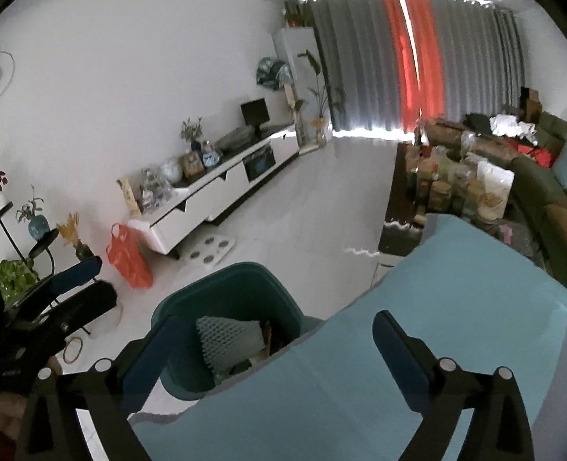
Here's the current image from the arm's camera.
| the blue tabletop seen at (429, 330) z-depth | 175 mm |
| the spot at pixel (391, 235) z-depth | 789 mm |
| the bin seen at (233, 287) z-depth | 380 mm |
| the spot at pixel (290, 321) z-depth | 315 mm |
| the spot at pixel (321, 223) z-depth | 1657 mm |
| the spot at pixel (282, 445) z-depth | 122 mm |
